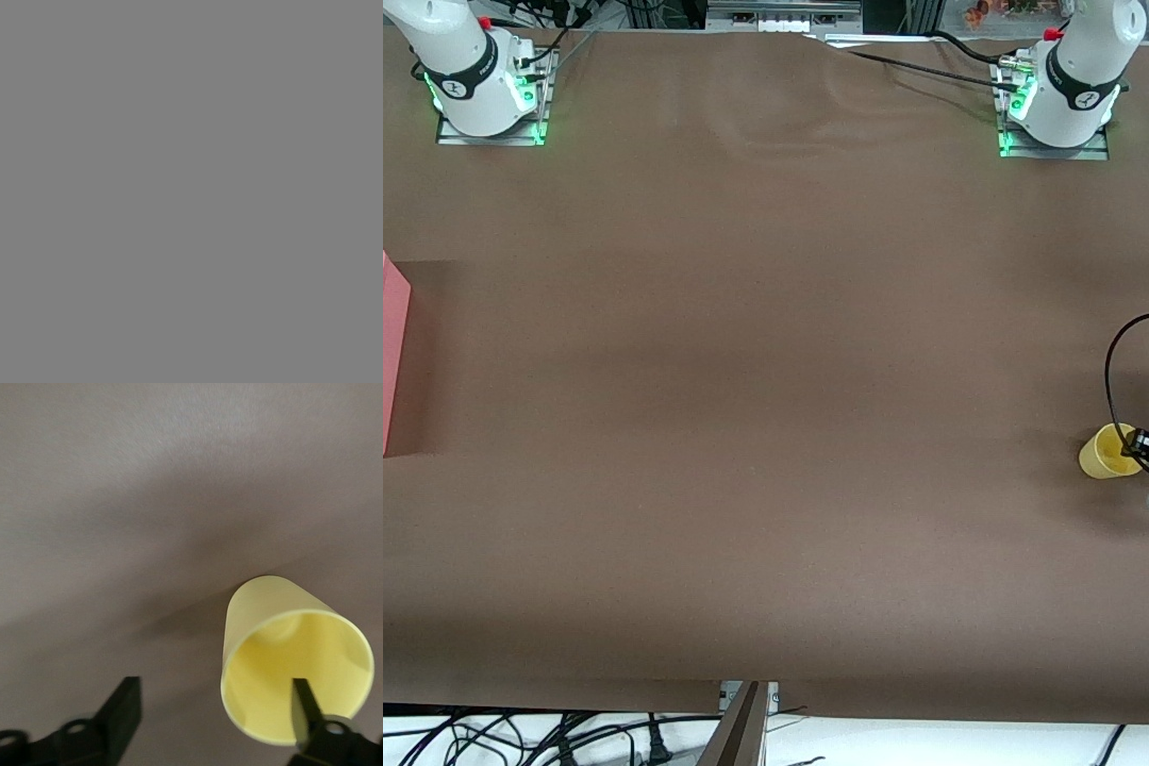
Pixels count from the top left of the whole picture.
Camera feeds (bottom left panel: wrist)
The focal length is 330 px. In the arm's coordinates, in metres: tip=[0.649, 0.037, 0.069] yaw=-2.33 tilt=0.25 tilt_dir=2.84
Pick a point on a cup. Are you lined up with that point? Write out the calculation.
Cup: pixel (290, 664)
Going straight down, the gripper lands at: (216, 690)
Offset right in the picture ≈ 0.052 m
Offset up in the picture ≈ -0.023 m, ignoring height (the point only appears above the landing spot because of the viewpoint)
Picture right, in the arm's axes = (cos(yaw), sin(yaw)) = (cos(-2.33), sin(-2.33)) = (-0.688, -0.725)
Picture up, in the arm's axes = (-sin(yaw), cos(yaw)) = (0.725, -0.688)
Move = offset right × picture right + offset up × picture up = 0.052 × (-0.688, -0.725) + (-0.023) × (0.725, -0.688) = (-0.052, -0.022) m
Goal = tip + move = (0.649, 0.037) + (-0.052, -0.022) = (0.597, 0.015) m
Length of the move = √((-0.052)² + (-0.022)²) = 0.056 m
Lined up (within 0.02 m)? 0.056 ≥ 0.02, so no
